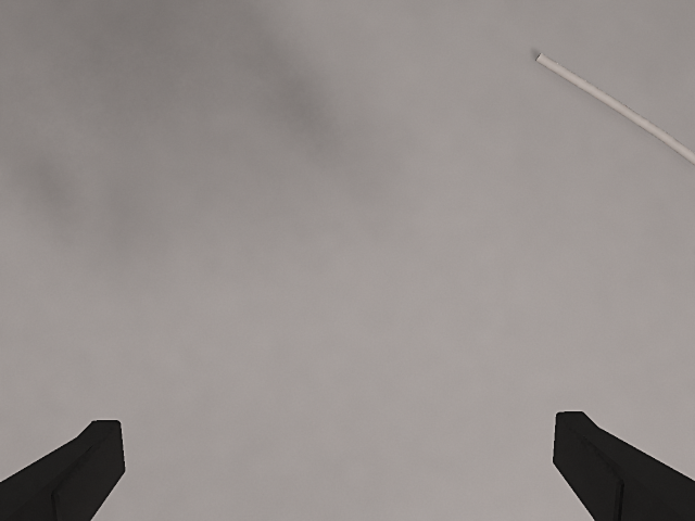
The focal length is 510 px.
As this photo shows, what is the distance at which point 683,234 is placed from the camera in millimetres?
269

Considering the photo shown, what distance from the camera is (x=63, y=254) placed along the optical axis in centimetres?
18.1

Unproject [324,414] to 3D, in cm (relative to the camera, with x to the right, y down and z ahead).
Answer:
(-0.8, 5.5, 18.1)

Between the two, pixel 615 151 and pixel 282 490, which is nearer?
pixel 282 490

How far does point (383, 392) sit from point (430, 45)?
7.62 inches

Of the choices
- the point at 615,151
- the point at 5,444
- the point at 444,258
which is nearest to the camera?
the point at 5,444

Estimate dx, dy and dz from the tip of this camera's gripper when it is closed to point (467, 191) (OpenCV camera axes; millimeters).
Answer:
(59, -73, 130)

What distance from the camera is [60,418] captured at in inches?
6.28

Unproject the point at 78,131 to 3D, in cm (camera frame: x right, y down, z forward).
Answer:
(-10.7, -5.1, 20.2)

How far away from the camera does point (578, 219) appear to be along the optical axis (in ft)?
0.831

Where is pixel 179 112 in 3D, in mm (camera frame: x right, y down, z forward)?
(-72, -64, 219)

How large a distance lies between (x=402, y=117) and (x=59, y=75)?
6.02 inches

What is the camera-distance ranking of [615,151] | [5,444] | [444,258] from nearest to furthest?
1. [5,444]
2. [444,258]
3. [615,151]

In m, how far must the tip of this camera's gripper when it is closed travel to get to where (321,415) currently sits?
0.070

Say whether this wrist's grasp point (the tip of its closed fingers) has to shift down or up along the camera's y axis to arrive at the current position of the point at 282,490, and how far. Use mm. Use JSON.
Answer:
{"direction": "down", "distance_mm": 36}

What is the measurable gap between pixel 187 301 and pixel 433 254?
0.344 ft

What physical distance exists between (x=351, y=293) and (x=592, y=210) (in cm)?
14.1

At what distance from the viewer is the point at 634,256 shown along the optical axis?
0.830 ft

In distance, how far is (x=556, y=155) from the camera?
269 mm

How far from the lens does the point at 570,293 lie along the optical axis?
0.763 feet

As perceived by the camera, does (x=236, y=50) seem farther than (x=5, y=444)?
Yes

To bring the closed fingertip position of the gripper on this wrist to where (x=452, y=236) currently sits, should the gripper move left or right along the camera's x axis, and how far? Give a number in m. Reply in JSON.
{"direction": "right", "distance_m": 0.049}

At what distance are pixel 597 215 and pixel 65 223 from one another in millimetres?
242

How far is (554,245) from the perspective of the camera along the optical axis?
0.242 meters

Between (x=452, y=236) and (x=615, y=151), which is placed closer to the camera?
(x=452, y=236)

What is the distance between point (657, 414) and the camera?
21.8 cm

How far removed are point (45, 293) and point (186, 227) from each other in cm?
5.3
